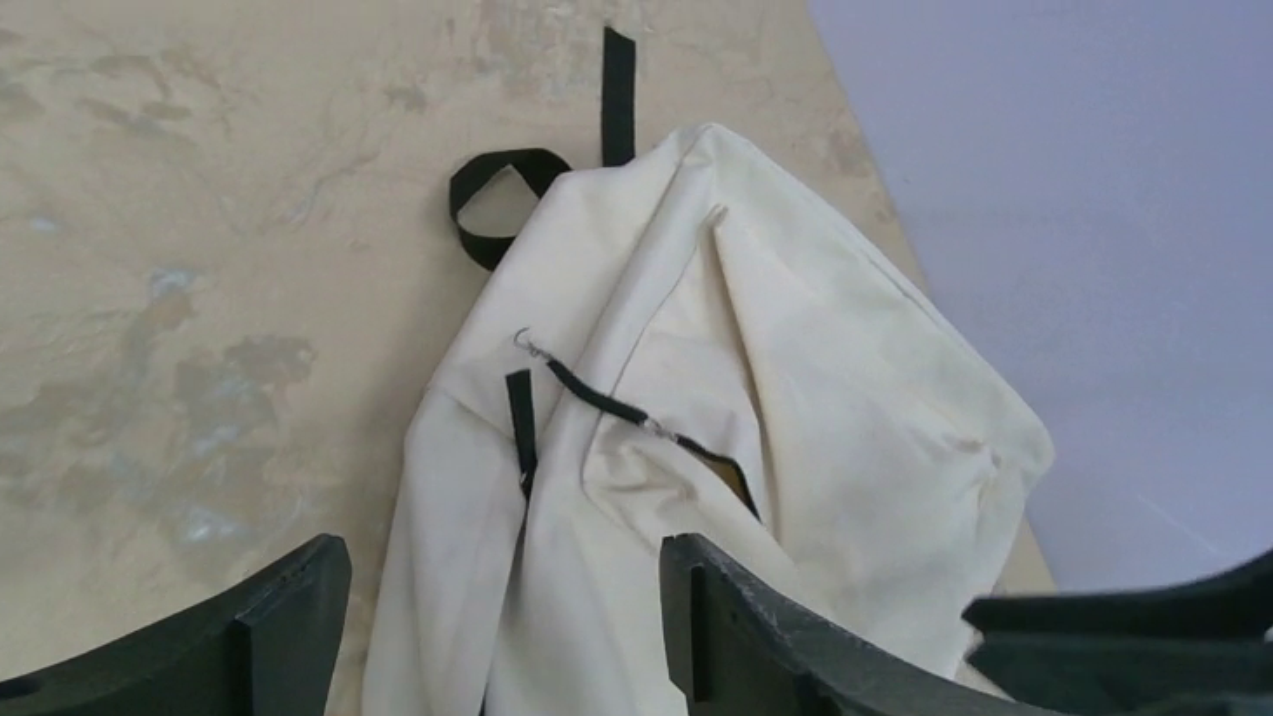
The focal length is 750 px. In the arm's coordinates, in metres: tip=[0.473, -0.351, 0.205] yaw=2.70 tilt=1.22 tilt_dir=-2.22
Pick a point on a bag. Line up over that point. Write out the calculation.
Bag: at (707, 378)
Spot straight below the gripper: (299, 617)
Error right in the image ≈ 0.162 m
Error up in the image ≈ 0.113 m
Image right, in the arm's axes = (cos(yaw), sin(yaw)) = (cos(2.70), sin(2.70)) = (-0.904, 0.427)
Image up, in the arm's axes = (-sin(yaw), cos(yaw)) = (-0.427, -0.904)
Move = error right × image right + error up × image up = 0.162 × (-0.904, 0.427) + 0.113 × (-0.427, -0.904) = (-0.195, -0.033) m
Target = tip + move = (0.473, -0.351) + (-0.195, -0.033) = (0.278, -0.384) m
Distance to move = √((-0.195)² + (-0.033)²) = 0.198 m
Already lined up (within 0.02 m)? 0.198 ≥ 0.02, so no
